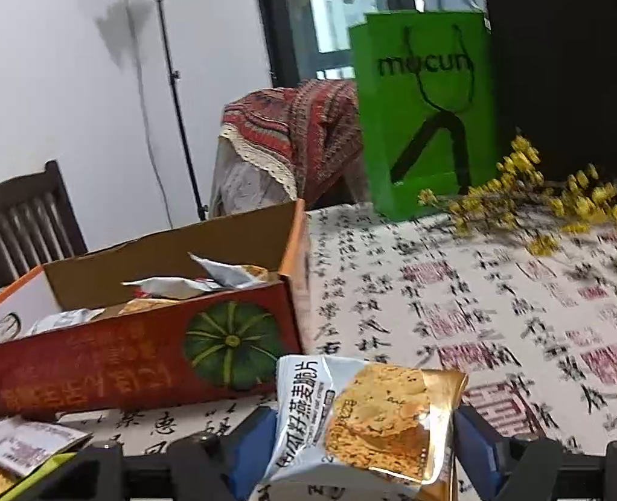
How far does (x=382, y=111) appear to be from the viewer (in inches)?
20.76

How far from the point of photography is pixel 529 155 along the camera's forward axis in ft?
1.181

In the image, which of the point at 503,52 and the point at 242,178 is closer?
the point at 503,52

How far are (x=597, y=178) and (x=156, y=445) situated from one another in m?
0.508

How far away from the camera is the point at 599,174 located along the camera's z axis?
0.454 meters

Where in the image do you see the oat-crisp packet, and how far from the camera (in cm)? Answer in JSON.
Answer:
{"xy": [364, 418], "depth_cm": 13.0}

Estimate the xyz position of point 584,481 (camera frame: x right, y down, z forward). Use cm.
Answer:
(5.6, 4.6, 7.0)

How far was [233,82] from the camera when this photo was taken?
1.831 metres

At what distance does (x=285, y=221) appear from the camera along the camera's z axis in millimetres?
461

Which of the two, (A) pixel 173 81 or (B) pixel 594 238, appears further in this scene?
(A) pixel 173 81

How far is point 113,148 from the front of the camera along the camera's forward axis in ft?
5.382

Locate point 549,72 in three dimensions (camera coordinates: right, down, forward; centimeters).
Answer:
(28.0, -22.8, 46.0)

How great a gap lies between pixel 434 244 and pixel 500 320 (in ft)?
0.589

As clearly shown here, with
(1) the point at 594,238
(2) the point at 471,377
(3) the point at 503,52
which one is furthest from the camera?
(3) the point at 503,52

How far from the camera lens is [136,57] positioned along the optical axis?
1761 mm

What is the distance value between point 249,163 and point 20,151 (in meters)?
0.681

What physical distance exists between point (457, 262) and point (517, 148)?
135 millimetres

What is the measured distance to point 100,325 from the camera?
24.7 centimetres

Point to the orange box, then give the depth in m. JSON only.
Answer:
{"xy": [122, 364], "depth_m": 0.257}
